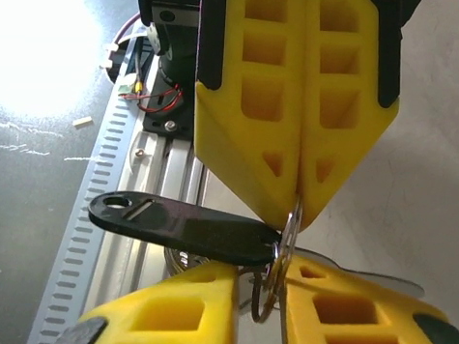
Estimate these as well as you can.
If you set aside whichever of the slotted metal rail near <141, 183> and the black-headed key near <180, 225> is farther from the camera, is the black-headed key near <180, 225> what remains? yes
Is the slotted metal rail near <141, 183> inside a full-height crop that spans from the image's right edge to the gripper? no
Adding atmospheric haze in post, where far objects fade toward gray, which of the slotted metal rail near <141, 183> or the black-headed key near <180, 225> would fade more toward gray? the slotted metal rail
